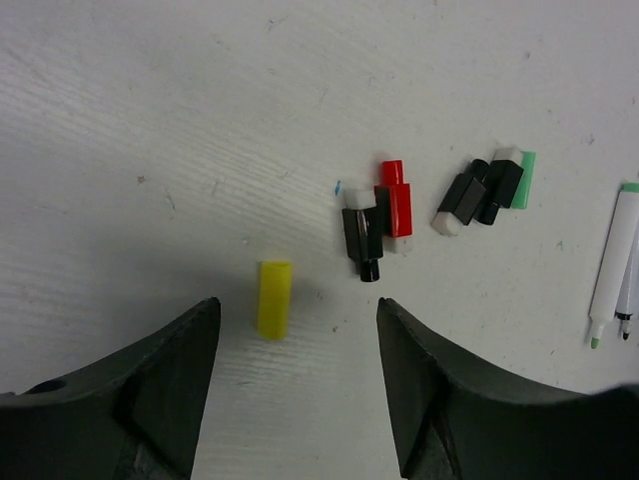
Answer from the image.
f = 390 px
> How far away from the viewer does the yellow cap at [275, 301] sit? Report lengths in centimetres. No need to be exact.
16 centimetres
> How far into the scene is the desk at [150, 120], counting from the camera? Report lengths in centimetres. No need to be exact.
13 centimetres
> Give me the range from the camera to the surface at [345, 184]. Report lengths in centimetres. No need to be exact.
17 centimetres
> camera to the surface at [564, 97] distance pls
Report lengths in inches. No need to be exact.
9 inches
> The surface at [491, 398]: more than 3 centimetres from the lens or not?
yes
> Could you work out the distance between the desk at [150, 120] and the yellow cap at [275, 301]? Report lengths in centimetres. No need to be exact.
8 centimetres
